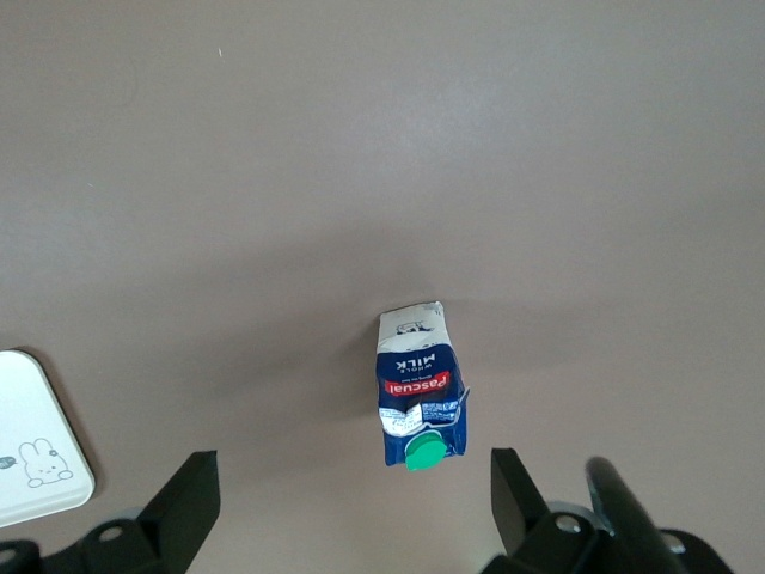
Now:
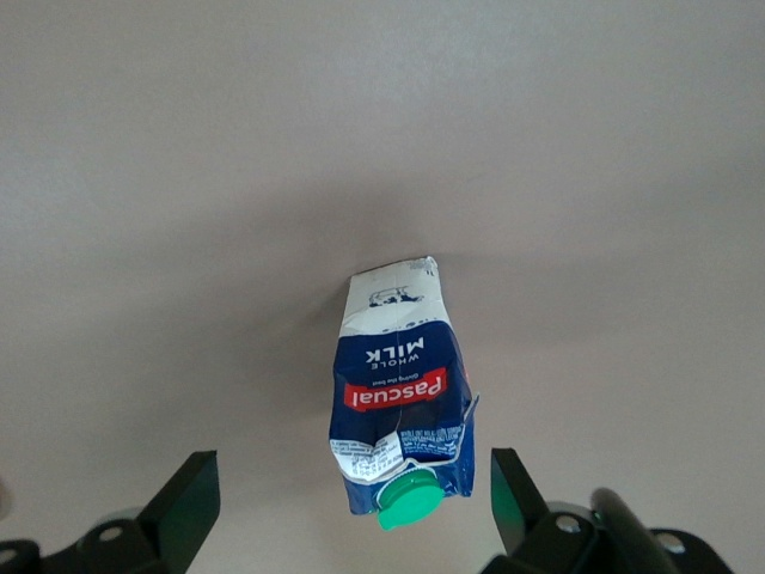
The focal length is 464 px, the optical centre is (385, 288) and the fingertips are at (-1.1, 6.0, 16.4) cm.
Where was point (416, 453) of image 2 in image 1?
[430, 419]
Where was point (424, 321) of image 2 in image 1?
[435, 343]
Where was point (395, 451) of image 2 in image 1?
[418, 416]
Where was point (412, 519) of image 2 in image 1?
[427, 465]
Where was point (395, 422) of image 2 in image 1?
[417, 401]
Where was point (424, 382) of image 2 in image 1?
[435, 379]
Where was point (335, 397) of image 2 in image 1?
[379, 387]
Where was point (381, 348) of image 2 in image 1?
[406, 360]
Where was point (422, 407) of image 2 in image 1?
[434, 393]
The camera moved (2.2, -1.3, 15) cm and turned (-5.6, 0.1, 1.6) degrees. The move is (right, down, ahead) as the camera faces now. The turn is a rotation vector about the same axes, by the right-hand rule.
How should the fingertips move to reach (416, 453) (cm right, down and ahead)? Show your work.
In image 1: (430, 419)
Lens distortion: small
Without the rotation = (430, 419) rotated by (5.6, -0.1, -1.6) degrees = (431, 370)
Parallax in y = 370 − 453 = -83 px
Pixels from centre = 370 − 288 = 82 px
Depth = (focal length × move down − pixels from centre × move ahead) / parallax = (464 × (-1.3) − 82 × 15) / (-83) = (-603.2 − 1230) / (-83) = -1833.2 / (-83) = 22.1 cm
Right of the camera = (x − centre x) × depth / focal length = (416 − 385) × 22.1 / 464 = 1.5 cm
Down from the camera = (y − centre y) × depth / focal length = (453 − 288) × 22.1 / 464 = 7.9 cm
From the fingertips = (right, down, depth) − fingertips = (1.5, 7.9, 22.1) − (-1.1, 6.0, 16.4) = (2.6, 1.9, 5.7) cm
If I closed now, would that point be between the fingertips? no
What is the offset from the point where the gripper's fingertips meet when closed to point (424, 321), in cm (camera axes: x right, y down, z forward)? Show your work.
In image 1: (435, 343)
Lens distortion: small
Without the rotation = (435, 343) rotated by (5.6, -0.1, -1.6) degrees = (435, 296)
Parallax in y = 296 − 321 = -25 px
Pixels from centre = 296 − 288 = 8 px
Depth = (focal length × move down − pixels from centre × move ahead) / parallax = (464 × (-1.3) − 8 × 15) / (-25) = (-603.2 − 120) / (-25) = -723.2 / (-25) = 28.9 cm
Right of the camera = (x − centre x) × depth / focal length = (424 − 385) × 28.9 / 464 = 2.4 cm
Down from the camera = (y − centre y) × depth / focal length = (321 − 288) × 28.9 / 464 = 2.1 cm
From the fingertips = (right, down, depth) − fingertips = (2.4, 2.1, 28.9) − (-1.1, 6.0, 16.4) = (3.5, -3.9, 12.5) cm
If I closed now, would that point be between the fingertips? no
